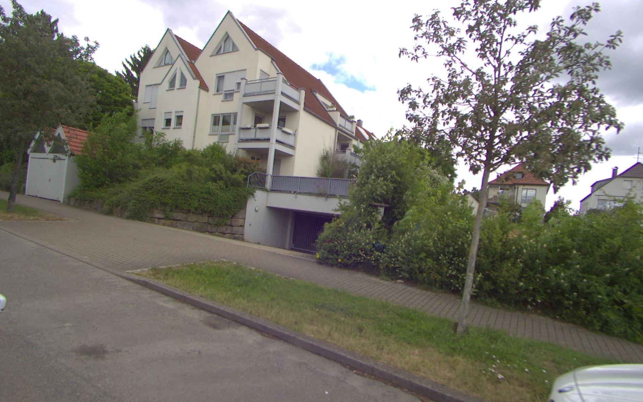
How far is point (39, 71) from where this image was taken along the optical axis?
11037 mm

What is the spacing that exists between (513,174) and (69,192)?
65.1ft

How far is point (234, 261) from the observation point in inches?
320

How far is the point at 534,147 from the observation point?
3489 millimetres

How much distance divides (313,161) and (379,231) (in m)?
13.6

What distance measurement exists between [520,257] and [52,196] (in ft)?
69.5

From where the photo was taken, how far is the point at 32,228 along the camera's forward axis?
9640mm

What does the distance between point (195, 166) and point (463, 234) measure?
12487mm

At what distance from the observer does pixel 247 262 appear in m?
8.12

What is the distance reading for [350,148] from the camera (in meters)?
27.7

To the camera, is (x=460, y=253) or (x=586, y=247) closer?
(x=586, y=247)

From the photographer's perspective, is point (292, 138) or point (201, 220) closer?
point (201, 220)

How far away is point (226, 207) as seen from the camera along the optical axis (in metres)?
16.8

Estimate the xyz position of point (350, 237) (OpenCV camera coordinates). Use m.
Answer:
(0.75, 0.91, 8.71)

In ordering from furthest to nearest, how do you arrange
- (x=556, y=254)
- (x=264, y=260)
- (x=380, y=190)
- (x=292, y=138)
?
(x=292, y=138) → (x=380, y=190) → (x=264, y=260) → (x=556, y=254)

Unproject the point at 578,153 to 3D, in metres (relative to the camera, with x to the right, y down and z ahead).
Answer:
(2.43, -0.44, 3.20)

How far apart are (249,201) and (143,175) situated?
5.45m

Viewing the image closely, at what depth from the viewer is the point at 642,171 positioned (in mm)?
44545

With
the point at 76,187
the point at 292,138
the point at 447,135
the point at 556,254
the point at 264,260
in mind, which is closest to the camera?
the point at 447,135

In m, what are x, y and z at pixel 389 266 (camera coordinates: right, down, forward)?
(1.61, 1.49, 7.96)

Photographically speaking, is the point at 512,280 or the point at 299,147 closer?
the point at 512,280

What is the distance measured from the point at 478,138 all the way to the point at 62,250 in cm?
845

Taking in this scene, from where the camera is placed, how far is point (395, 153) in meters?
9.91
